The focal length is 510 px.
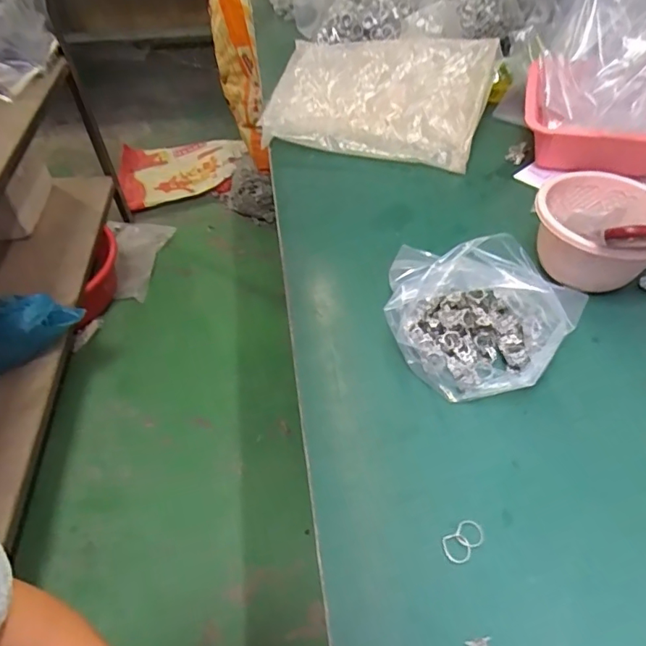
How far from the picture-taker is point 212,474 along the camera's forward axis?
1.228 metres

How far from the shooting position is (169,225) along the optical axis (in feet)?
5.798

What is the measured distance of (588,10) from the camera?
0.701 metres

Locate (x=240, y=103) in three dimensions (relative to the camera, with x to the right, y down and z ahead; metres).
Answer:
(-0.247, -0.660, 1.525)

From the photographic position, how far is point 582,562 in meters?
0.395

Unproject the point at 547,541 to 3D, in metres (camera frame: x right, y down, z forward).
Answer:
(0.179, 0.174, 0.405)

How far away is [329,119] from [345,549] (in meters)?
0.642

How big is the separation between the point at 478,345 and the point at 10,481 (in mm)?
968

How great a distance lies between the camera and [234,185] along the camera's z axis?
1.763 meters

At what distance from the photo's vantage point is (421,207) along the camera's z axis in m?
0.701

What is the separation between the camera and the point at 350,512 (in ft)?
1.384

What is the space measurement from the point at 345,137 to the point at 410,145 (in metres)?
0.104

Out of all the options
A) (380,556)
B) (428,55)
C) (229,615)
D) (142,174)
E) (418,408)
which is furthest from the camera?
(142,174)

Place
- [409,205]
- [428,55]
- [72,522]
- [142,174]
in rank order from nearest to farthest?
1. [409,205]
2. [428,55]
3. [72,522]
4. [142,174]

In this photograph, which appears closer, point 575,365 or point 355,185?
point 575,365

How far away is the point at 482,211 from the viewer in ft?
2.296

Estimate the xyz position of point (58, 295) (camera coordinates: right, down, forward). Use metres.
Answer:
(-0.667, -0.068, 1.280)

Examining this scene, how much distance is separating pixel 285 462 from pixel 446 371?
0.787 meters

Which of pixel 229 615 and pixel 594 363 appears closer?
pixel 594 363

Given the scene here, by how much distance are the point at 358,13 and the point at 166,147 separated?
1287 millimetres

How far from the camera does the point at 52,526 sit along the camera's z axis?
3.786 ft

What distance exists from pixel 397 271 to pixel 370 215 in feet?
0.436

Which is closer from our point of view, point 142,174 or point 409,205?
point 409,205
